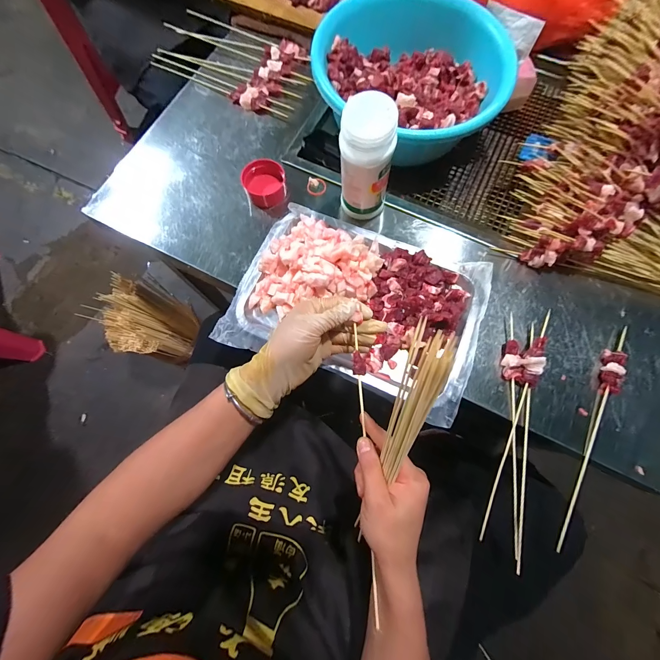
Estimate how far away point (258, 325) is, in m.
0.382
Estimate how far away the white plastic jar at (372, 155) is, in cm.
39.3
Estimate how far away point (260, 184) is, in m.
0.453
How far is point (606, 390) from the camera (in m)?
0.366
